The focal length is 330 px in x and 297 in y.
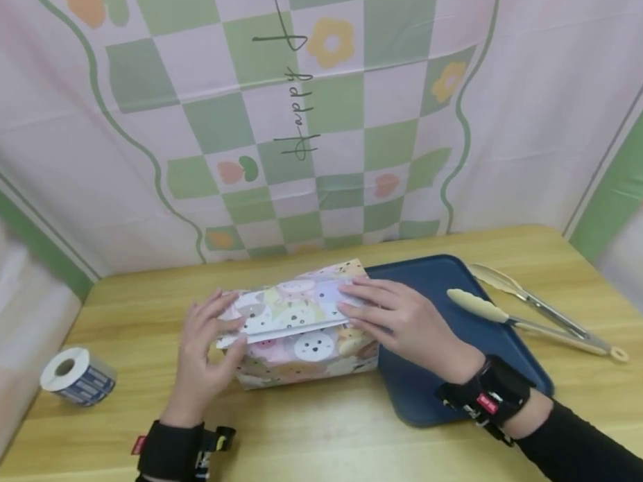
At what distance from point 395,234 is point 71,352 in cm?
62.9

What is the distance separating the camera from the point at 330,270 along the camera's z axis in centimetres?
47.4

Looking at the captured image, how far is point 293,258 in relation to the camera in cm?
74.3

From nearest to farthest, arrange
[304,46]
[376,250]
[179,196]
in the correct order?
[304,46] → [179,196] → [376,250]

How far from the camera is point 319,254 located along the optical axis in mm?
751

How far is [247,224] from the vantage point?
2.116ft

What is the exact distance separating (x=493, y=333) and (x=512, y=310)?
0.054m

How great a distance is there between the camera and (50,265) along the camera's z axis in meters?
0.585

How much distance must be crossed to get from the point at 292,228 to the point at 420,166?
0.273 metres

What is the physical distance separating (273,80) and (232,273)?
1.496 ft

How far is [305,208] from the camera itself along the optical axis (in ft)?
2.072

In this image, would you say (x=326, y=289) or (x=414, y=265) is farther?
(x=414, y=265)

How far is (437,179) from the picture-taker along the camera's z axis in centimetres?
62.7

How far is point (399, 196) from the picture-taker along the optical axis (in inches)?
25.10

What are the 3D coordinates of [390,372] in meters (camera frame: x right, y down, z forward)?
(0.100, 0.214, 0.495)

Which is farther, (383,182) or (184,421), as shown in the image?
(383,182)

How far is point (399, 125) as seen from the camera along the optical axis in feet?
1.673

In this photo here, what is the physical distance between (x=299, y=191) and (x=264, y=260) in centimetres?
22.7

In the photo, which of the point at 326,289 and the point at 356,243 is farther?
the point at 356,243

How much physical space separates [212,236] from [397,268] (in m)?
0.383

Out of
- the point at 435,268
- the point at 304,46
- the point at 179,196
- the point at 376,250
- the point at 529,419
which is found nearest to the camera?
the point at 529,419

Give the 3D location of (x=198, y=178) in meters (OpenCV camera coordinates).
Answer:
(-0.205, -0.115, 0.538)

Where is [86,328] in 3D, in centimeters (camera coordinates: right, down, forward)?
(-45.2, 18.8, 61.1)
